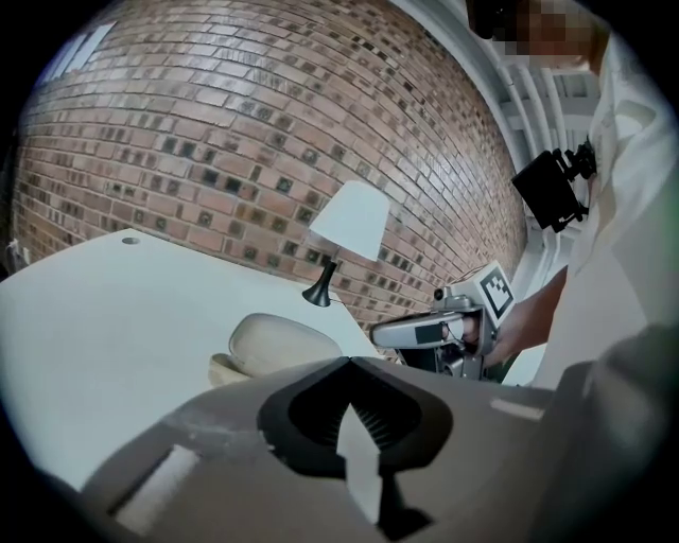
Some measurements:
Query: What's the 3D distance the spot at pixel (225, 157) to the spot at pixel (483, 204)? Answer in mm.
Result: About 1431 mm apart.
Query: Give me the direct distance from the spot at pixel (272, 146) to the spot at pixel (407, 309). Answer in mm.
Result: Close to 976 mm.
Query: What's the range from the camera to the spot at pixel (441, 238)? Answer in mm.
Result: Somewhere near 791 mm.
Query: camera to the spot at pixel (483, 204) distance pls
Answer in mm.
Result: That's 858 mm.
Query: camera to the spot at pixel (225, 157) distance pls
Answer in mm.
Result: It's about 344 mm away.
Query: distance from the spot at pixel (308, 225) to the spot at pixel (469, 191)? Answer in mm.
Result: Looks like 978 mm.
